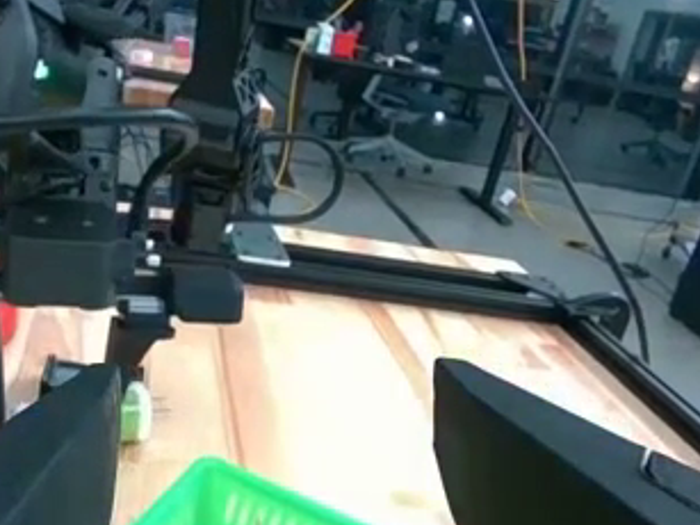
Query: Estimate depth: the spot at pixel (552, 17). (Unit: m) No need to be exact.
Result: 4.9
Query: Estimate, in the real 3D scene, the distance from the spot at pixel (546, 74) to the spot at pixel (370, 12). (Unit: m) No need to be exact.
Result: 1.3
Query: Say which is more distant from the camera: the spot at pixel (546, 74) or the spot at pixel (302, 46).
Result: spot at pixel (546, 74)
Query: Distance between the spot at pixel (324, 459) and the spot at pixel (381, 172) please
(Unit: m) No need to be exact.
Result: 4.5
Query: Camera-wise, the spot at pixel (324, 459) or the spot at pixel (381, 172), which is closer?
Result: spot at pixel (324, 459)
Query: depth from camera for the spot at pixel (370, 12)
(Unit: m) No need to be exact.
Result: 4.6
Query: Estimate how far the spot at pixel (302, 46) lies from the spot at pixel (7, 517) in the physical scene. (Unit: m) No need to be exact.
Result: 4.5
